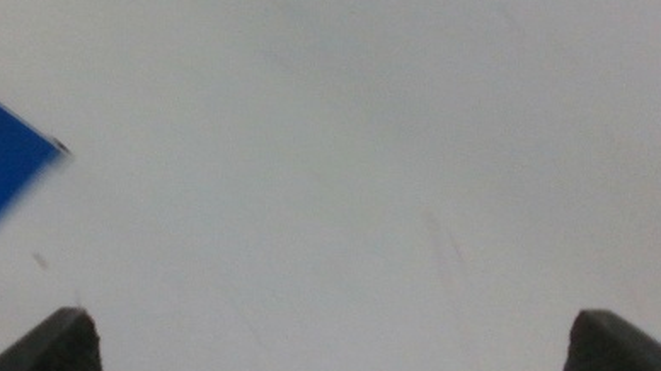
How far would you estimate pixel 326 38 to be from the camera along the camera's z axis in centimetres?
41.6

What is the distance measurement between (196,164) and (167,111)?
3.1 centimetres

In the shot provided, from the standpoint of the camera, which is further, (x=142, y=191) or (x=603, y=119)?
(x=603, y=119)

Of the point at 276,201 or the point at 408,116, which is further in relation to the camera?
the point at 408,116

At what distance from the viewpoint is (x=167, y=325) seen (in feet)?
1.17

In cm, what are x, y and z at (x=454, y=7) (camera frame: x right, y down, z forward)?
(7.1, -10.2, 44.3)

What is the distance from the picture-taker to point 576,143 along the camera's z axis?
44.5 centimetres

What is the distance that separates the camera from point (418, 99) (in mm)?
423

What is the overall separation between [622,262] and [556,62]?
119 mm

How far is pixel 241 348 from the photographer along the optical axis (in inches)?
14.26

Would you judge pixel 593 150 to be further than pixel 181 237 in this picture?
Yes

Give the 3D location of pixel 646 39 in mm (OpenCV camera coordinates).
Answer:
(191, -89, 476)

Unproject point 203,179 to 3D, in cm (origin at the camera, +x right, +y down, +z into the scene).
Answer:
(-6.3, -0.3, 37.7)

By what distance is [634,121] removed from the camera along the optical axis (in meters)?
0.46

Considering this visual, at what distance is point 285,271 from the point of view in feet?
1.24

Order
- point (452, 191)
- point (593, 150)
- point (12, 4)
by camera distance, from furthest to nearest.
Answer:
point (593, 150)
point (452, 191)
point (12, 4)

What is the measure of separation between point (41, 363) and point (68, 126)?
290 mm

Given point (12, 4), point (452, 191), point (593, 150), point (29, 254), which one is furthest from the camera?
point (593, 150)

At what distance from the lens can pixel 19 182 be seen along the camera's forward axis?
0.35m

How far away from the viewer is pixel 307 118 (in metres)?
0.40

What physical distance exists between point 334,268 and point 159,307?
88 mm

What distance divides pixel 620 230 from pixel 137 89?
27.4 cm

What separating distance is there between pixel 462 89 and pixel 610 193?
0.10 meters
